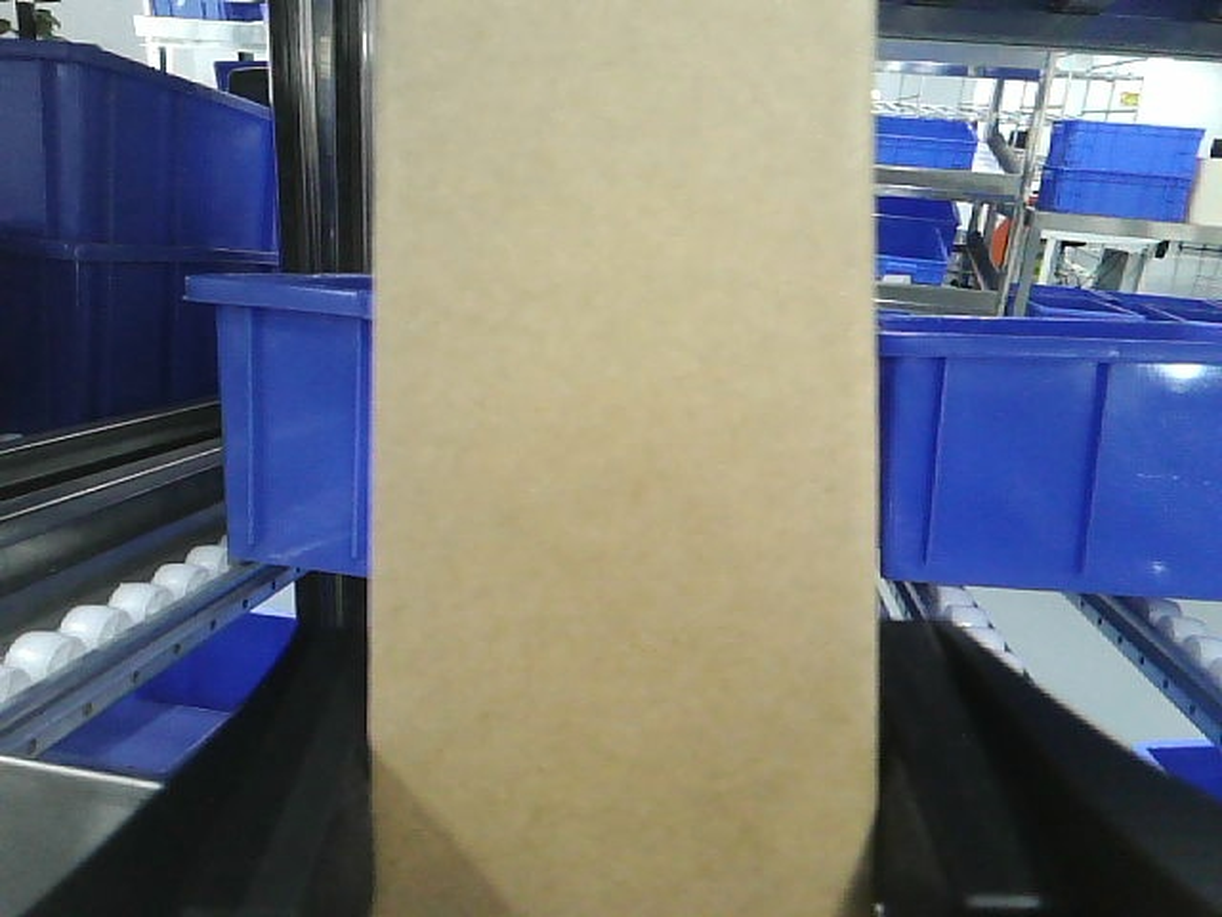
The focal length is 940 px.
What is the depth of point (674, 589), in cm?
8.5
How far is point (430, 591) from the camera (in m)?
0.09
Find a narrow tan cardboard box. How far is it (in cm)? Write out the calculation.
Position in the image: (623, 459)
Endpoints: (375, 458), (875, 458)
Size in the image = 875 - 375 = 500 px
True size: about 4.5 cm
Distance from the camera = focal length * true size / size in the image = 940 * 4.5 / 500 = 8.5 cm
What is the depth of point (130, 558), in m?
0.59
